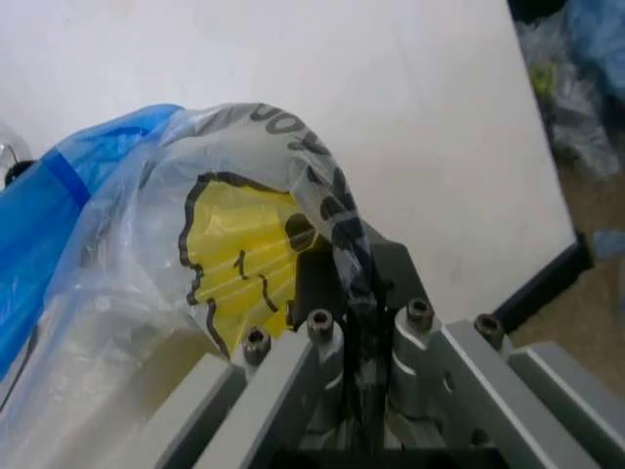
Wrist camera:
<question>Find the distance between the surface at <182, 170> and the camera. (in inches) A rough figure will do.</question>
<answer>It's roughly 5 inches from the lens.</answer>
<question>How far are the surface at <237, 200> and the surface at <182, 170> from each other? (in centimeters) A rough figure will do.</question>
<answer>They're about 3 centimeters apart.</answer>
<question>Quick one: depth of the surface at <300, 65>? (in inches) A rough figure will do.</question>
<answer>It's 13 inches away.</answer>
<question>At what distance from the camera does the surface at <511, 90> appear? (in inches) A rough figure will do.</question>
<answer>Around 15 inches.</answer>
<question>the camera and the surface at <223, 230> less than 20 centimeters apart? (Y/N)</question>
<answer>Y</answer>
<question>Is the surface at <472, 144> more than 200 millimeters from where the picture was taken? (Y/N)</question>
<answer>Y</answer>
